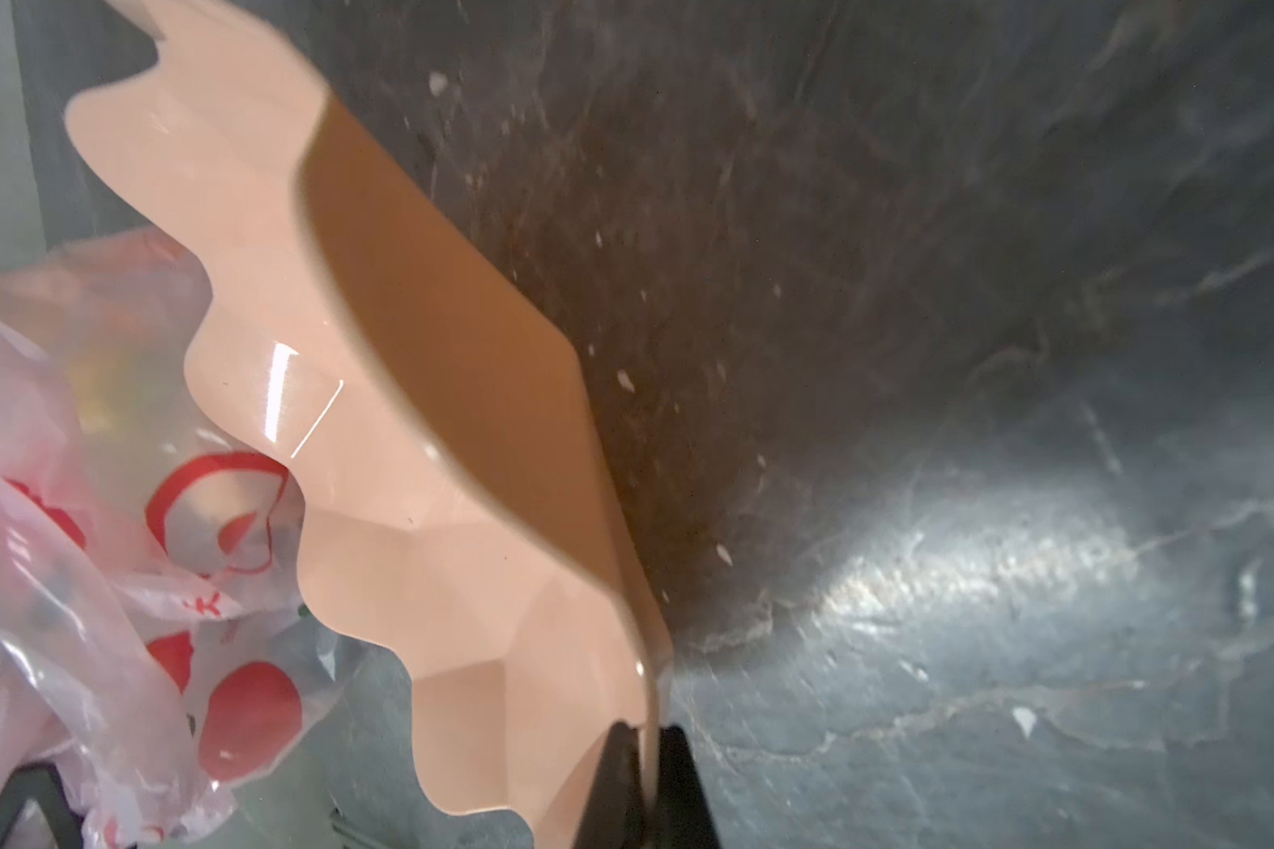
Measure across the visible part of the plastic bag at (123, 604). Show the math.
True span ≈ 25.7 cm
Endpoints: (58, 251), (167, 836)
Span in pixels = √((167 - 58)² + (836 - 251)²) = 595 px
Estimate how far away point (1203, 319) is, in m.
0.088
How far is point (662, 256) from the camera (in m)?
0.143
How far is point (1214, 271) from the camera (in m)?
0.085
